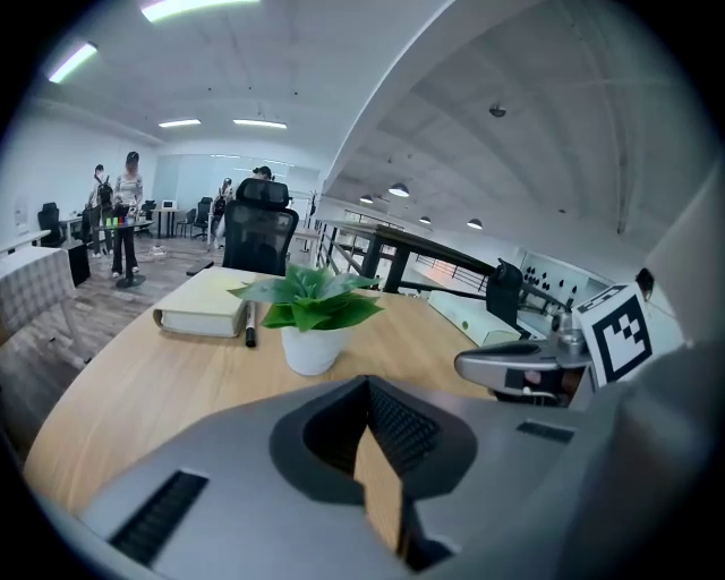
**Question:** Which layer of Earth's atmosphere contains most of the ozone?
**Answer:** The stratosphere

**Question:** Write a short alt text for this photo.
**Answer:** Gripper's view of a wooden desk in an open office

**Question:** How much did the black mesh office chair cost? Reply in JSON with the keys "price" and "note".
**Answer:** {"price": null, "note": "The chair's price can't be told from the photo."}

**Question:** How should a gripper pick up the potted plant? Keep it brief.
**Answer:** Grip the pot gently, keep it upright, and avoid the leaves.

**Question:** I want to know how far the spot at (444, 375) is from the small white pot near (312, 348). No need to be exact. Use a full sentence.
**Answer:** The segment joining the spot at (444, 375) and the small white pot near (312, 348) has a length of 1 foot.

